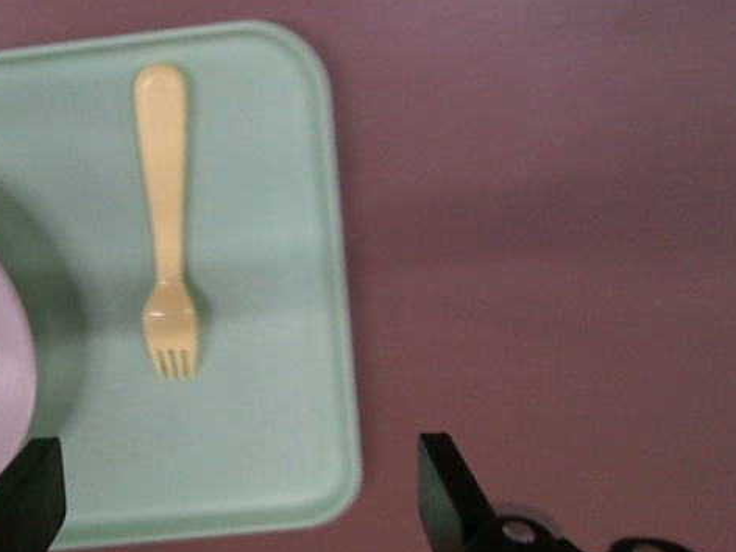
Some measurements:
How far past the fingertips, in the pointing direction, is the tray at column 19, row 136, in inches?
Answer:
5.1
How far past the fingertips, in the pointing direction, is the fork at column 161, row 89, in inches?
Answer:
4.8
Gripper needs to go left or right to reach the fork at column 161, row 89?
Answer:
left
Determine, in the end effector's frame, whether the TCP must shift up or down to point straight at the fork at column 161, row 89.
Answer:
up
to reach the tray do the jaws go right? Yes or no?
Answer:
no
